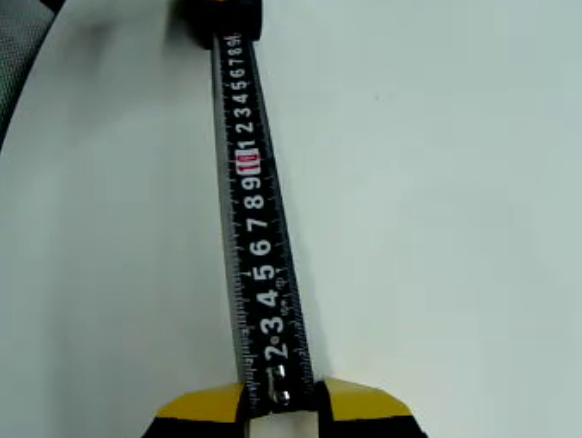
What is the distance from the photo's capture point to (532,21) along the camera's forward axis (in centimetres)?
21.9

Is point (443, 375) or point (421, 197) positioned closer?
point (443, 375)

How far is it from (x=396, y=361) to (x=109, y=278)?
0.417 ft

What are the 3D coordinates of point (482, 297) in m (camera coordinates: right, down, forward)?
(0.082, 0.033, 0.138)

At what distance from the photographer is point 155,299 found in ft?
0.47

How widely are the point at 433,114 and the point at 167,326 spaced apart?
0.16m

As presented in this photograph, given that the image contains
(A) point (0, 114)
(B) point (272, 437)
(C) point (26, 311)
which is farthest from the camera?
(A) point (0, 114)

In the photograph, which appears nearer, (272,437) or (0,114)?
(272,437)

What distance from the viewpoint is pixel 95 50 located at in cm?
22.0

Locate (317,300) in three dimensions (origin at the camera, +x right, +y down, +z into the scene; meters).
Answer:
(0.011, 0.032, 0.142)

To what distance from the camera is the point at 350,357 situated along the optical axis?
13.2 cm

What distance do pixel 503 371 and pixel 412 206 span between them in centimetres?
8.4

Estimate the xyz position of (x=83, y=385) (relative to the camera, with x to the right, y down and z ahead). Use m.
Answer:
(-0.089, 0.073, 0.128)

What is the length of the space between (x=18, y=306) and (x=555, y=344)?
25.7cm

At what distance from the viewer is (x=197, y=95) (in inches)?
7.48

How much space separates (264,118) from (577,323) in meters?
0.18

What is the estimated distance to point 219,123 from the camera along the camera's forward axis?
171 millimetres

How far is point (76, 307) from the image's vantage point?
5.63 inches

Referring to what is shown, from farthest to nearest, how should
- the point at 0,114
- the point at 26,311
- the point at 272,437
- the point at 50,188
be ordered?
the point at 0,114 → the point at 50,188 → the point at 26,311 → the point at 272,437

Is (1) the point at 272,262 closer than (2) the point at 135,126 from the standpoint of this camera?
Yes

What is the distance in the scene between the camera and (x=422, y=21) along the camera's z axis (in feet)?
0.70

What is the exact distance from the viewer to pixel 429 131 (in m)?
0.17

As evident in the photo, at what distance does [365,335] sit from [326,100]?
0.12 meters
